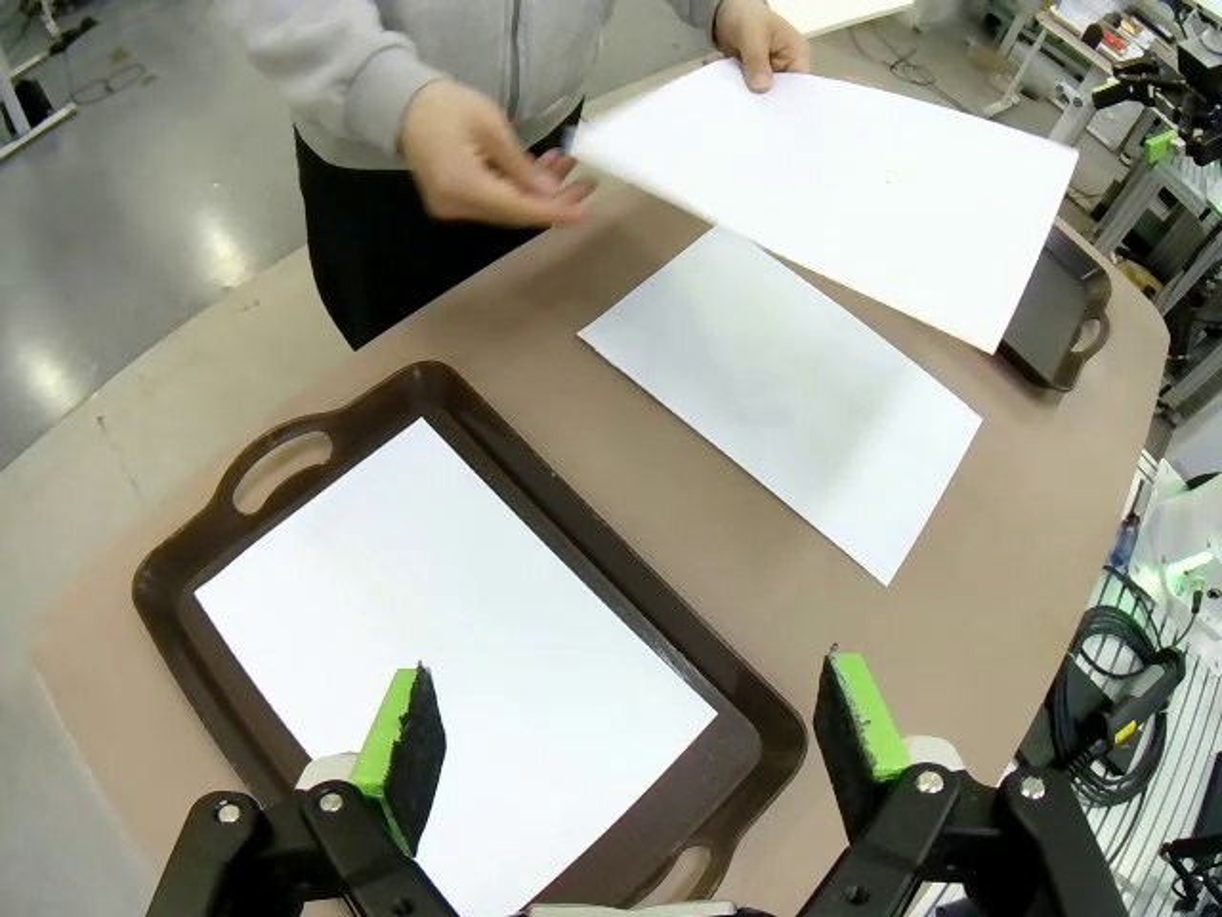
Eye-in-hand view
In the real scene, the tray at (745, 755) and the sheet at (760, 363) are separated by 0.32 m, point to point.
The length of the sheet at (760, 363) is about 0.31 m.
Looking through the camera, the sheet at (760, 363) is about 0.57 m away.
